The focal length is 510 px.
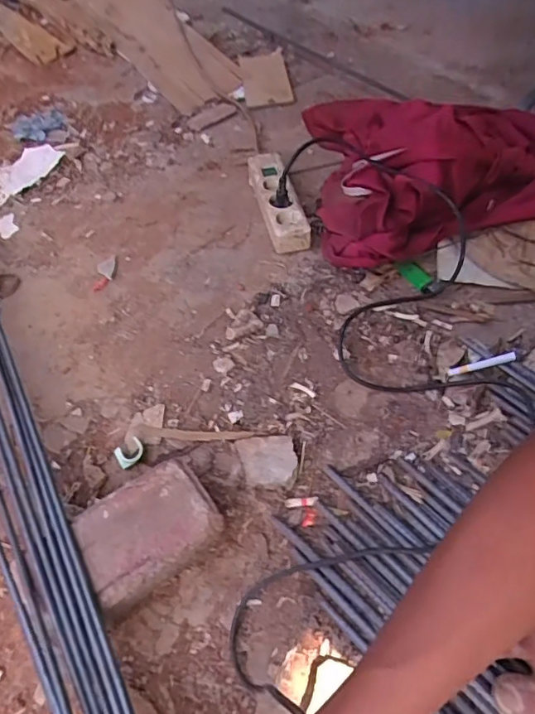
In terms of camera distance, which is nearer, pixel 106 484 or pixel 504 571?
pixel 504 571

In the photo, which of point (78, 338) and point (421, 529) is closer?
point (421, 529)

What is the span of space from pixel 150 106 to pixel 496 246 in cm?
70.6

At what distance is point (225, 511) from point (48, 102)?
90.6cm

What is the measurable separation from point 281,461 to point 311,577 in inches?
4.97

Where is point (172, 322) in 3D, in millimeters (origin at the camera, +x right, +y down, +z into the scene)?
(-132, -48, 714)

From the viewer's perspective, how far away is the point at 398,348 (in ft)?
2.21

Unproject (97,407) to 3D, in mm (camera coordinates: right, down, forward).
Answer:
(-216, 65, 653)

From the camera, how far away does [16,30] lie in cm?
115.3

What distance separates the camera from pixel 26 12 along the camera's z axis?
3.919 ft

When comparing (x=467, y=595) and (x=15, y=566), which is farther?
(x=15, y=566)

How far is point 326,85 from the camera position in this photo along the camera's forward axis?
3.256 feet

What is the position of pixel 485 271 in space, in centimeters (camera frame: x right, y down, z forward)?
(31.0, -12.2, 73.2)

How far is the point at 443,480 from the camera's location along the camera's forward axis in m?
0.57

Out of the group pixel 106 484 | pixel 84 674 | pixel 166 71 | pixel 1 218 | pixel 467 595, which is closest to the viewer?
pixel 467 595

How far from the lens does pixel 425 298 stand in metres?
0.71

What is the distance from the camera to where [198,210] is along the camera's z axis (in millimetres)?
847

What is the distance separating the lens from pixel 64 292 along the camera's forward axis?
75.2cm

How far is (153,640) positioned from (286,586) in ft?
0.47

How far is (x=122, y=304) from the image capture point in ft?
2.42

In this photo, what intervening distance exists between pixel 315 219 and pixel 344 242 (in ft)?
0.26

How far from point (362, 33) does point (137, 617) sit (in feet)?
3.69

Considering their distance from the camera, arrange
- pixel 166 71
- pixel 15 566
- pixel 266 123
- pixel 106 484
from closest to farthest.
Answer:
pixel 15 566
pixel 106 484
pixel 266 123
pixel 166 71
